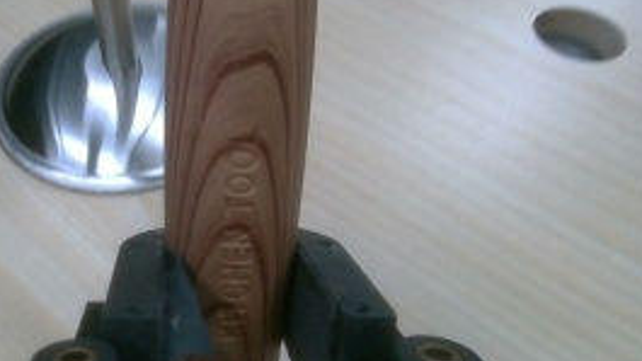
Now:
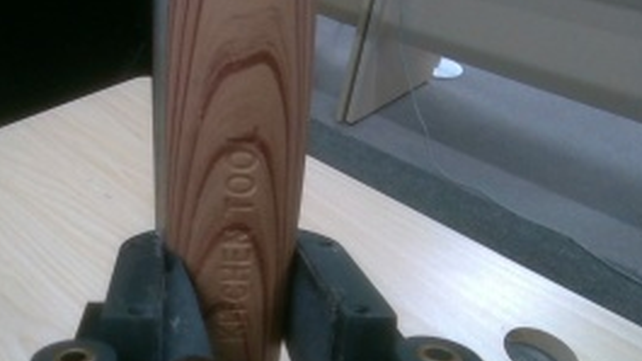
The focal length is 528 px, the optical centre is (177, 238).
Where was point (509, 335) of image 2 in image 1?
[539, 19]
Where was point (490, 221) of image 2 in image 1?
hidden
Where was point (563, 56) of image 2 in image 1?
out of view
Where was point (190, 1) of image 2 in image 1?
moved
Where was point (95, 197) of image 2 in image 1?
out of view
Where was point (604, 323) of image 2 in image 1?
out of view
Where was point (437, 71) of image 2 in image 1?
out of view
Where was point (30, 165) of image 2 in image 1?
out of view
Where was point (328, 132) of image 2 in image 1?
out of view
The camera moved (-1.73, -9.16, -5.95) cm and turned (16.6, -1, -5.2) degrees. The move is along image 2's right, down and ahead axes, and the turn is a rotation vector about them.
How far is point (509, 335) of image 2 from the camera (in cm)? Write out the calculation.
In image 1: (539, 19)
Lens distortion: small
With the camera's turn undone = (539, 19) rotated by (-16.6, 1, 5.2) degrees = (540, 213)
Parallax in y = 213 - 335 = -122 px
Pixels from centre = 213 - 238 = -25 px
Depth = (focal length × move down - pixels from centre × move ahead) / parallax = (528 × (-9.16) - (-25) × (-5.95)) / (-122) = (-4836.48 - 148.75) / (-122) = -4985.23 / (-122) = 40.9 cm
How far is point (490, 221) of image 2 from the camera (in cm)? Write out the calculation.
In image 1: hidden, so can't triangulate
Estimated depth ≈ 171.7 cm
